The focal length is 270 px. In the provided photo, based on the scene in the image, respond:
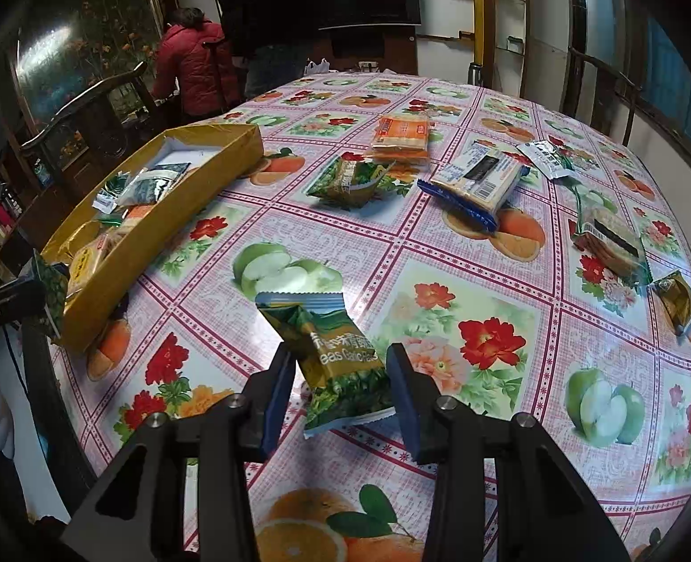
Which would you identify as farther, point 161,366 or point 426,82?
point 426,82

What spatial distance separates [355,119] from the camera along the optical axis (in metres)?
0.34

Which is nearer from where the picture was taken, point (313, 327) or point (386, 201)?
point (313, 327)

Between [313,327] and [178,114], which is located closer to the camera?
[313,327]

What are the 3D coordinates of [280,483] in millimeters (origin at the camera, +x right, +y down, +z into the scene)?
(-30, 96, 102)

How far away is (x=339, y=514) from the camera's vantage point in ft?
0.30

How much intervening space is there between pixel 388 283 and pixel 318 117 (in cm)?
31.8

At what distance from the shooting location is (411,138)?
0.794 ft

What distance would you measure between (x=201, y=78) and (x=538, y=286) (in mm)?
1524

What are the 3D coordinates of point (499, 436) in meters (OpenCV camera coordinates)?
(0.047, 0.047, 0.064)

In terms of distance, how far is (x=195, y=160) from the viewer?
12.42 inches

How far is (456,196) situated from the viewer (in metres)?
0.18

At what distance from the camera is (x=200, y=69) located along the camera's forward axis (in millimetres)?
894

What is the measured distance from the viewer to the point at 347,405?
0.09 meters

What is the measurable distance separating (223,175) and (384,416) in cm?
26.2

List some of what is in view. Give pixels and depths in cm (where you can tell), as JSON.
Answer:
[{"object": "dark-striped biscuit pack", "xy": [609, 243]}, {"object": "small gold packet", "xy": [675, 300]}, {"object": "blue-edged biscuit pack", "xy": [475, 185], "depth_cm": 18.7}, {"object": "green pea packet", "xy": [338, 358], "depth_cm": 9.1}, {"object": "small white sachet", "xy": [546, 158], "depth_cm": 22.9}, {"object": "green pouch", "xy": [349, 181], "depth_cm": 19.6}]

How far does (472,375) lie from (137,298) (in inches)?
9.85

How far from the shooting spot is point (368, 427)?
0.12m
